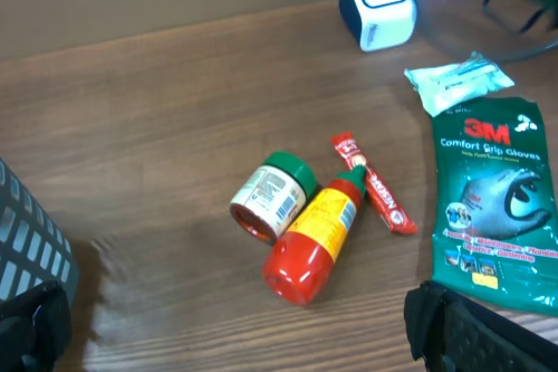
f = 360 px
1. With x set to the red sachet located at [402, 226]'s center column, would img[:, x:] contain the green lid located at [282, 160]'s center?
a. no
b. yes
a. no
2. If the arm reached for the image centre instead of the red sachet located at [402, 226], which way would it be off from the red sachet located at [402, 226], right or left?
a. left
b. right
a. left
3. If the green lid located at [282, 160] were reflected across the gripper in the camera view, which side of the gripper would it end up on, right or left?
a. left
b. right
a. left
